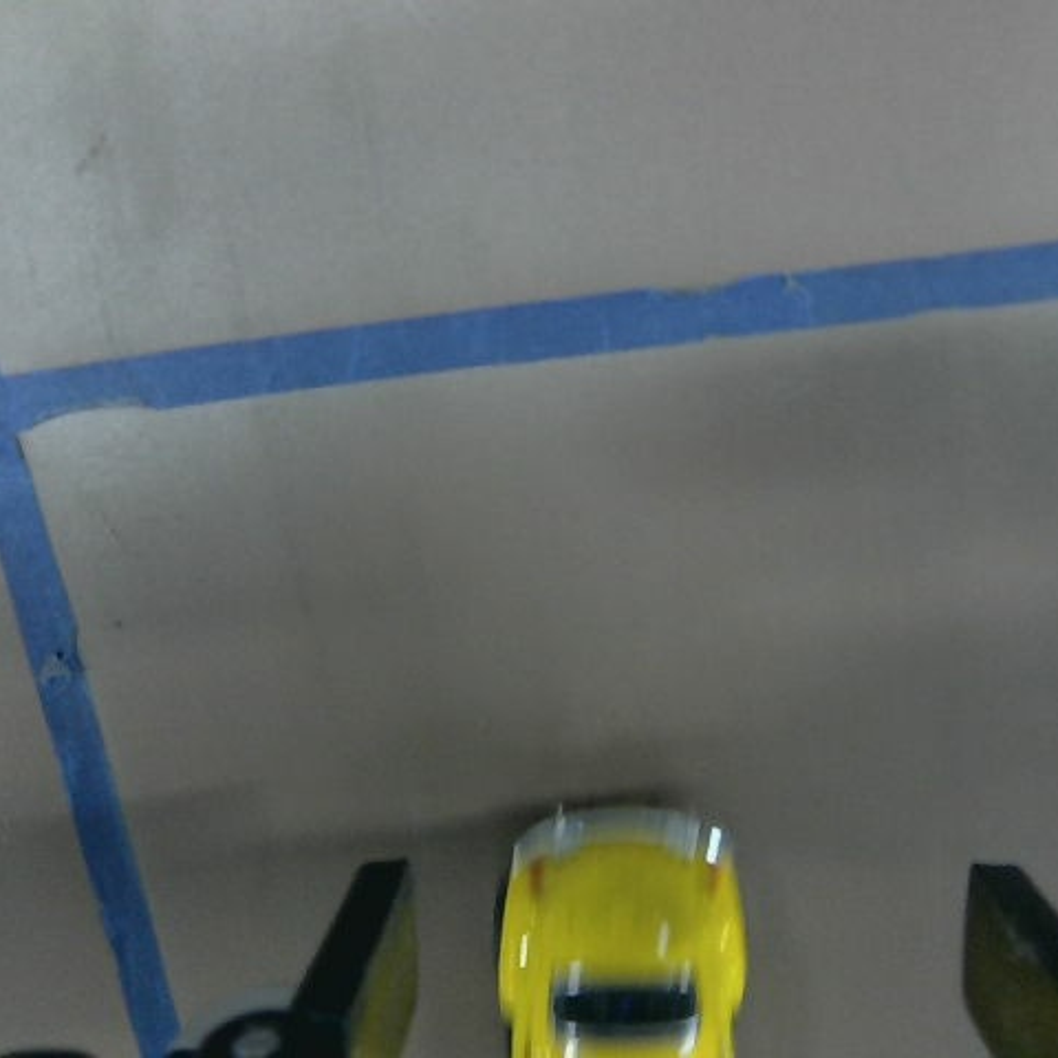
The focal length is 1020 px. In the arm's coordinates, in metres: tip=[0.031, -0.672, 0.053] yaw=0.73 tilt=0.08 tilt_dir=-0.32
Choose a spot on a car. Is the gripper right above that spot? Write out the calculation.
Car: at (624, 944)
Going straight down, the gripper lands at: (654, 763)
Offset right in the image ≈ -0.009 m
Offset up in the image ≈ -0.017 m
Image right, in the arm's axes = (cos(yaw), sin(yaw)) = (cos(0.73), sin(0.73)) = (0.745, 0.667)
Image up, in the arm's axes = (-sin(yaw), cos(yaw)) = (-0.667, 0.745)
Move = offset right × image right + offset up × image up = -0.009 × (0.745, 0.667) + (-0.017) × (-0.667, 0.745) = (0.005, -0.019) m
Goal = tip + move = (0.031, -0.672) + (0.005, -0.019) = (0.036, -0.691) m
Distance to move = √(0.005² + (-0.019)²) = 0.01965 m
Lined up (within 0.02 m)? 0.01965 < 0.02, so yes
